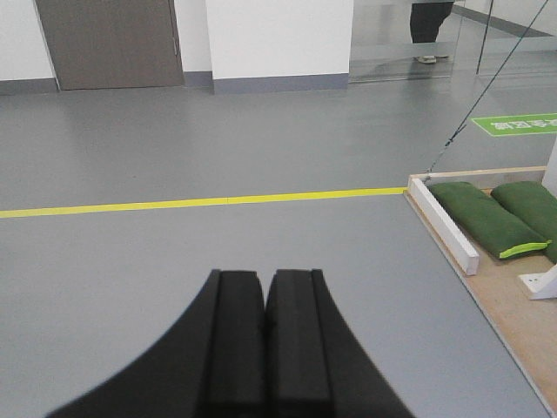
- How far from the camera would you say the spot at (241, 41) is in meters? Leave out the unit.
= 2.90
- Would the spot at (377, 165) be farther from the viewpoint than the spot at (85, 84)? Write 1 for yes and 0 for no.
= 0
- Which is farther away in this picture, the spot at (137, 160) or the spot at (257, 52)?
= spot at (257, 52)
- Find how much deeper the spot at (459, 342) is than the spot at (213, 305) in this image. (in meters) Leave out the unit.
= 1.06
